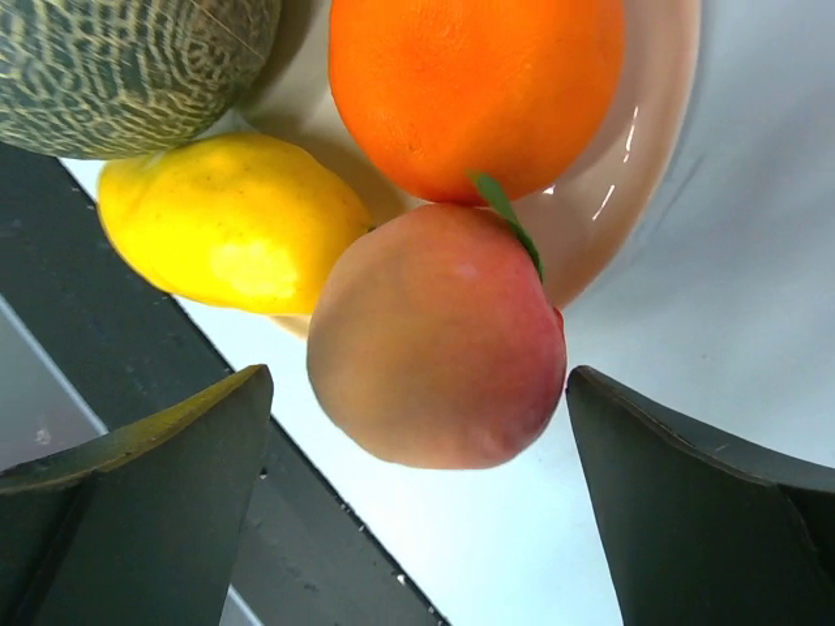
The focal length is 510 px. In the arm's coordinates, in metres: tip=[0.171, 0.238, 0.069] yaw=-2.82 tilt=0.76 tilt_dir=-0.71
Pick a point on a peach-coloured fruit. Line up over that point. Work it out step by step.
Peach-coloured fruit: at (437, 339)
Going straight down, the gripper lands at: (419, 374)
Gap right in the picture: about 0.017 m
Gap up in the picture: about 0.020 m
Picture right, in the arm's axes = (cos(yaw), sin(yaw)) = (cos(-2.82), sin(-2.82)) = (-0.949, -0.316)
Picture up, in the arm's axes = (-sin(yaw), cos(yaw)) = (0.316, -0.949)
Move = gap right * picture right + gap up * picture up = 0.017 * (-0.949, -0.316) + 0.020 * (0.316, -0.949) = (-0.010, -0.024) m
Target = tip + move = (0.171, 0.238) + (-0.010, -0.024) = (0.161, 0.214) m
Length of the move = sqrt((-0.010)^2 + (-0.024)^2) = 0.026 m
Already lined up (within 0.02 m)? 0.026 >= 0.02, so no
